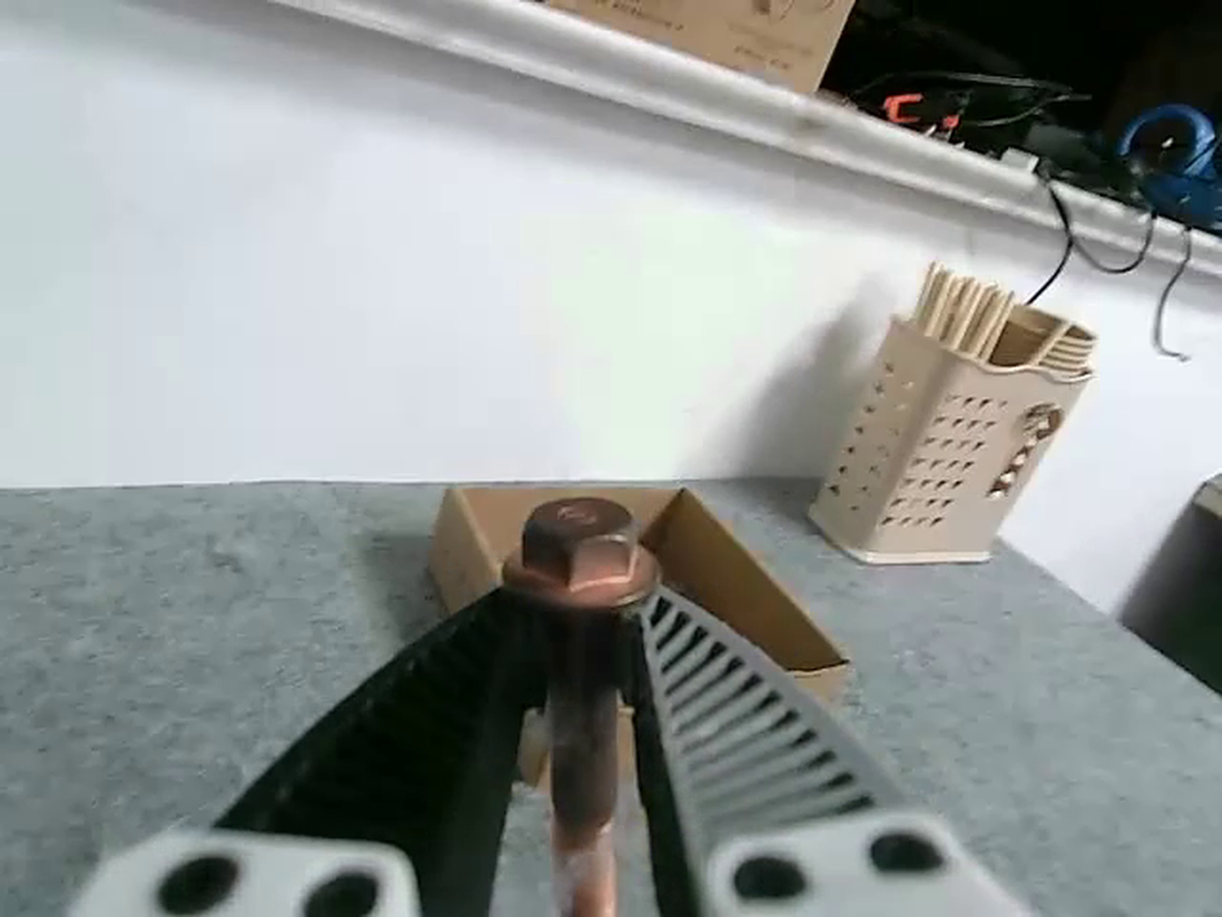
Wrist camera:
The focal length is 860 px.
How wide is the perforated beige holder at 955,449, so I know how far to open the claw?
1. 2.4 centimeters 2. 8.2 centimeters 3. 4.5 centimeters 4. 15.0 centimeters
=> 4
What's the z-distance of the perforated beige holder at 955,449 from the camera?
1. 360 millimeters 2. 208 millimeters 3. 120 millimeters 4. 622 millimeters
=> 4
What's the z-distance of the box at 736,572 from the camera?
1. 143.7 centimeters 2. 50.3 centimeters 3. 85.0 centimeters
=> 2
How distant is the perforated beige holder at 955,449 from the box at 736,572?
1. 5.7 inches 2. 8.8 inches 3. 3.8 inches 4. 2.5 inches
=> 2
